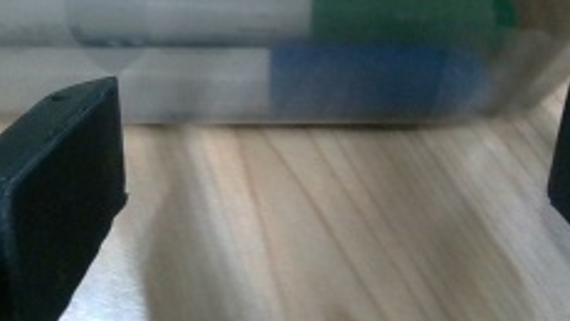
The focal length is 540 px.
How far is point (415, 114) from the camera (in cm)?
12.3
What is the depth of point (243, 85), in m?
0.12
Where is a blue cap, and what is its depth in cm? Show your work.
Position in the image: (336, 82)
Edge pixels: (272, 81), (484, 81)
Apparent size = 484 − 272 = 212 px
Real size ≈ 4.8 cm
Distance from the camera = focal length × real size / apparent size = 540 × 4.8 / 212 = 12.2 cm
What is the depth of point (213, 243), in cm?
11.4
